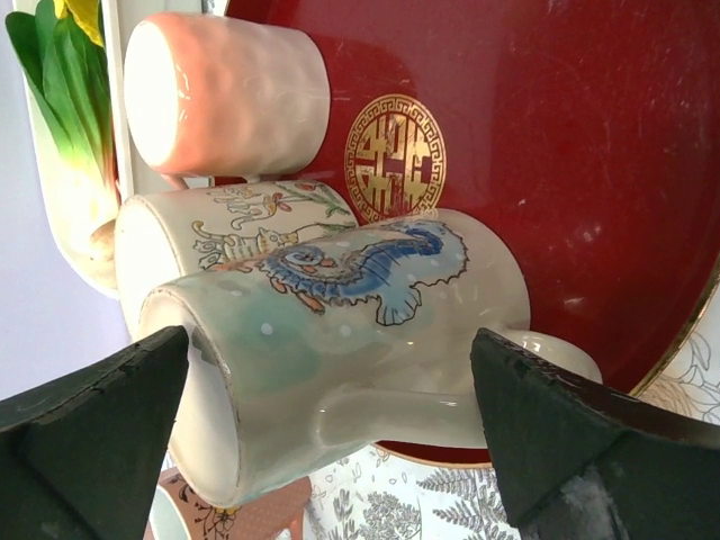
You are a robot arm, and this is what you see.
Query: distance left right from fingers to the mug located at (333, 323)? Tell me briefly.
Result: That's 0.2 cm right.
